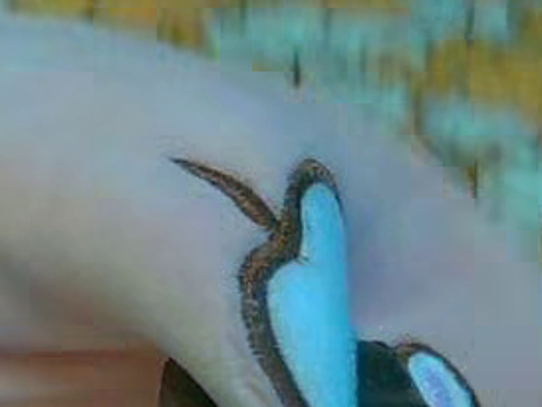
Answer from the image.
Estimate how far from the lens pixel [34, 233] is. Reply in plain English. Roughly 10 cm.
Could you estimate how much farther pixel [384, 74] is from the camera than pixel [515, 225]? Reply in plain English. Around 18 cm, I think.
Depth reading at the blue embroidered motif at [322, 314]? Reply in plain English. Somewhere near 7 cm.
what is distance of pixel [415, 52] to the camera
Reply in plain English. 81 cm or so.
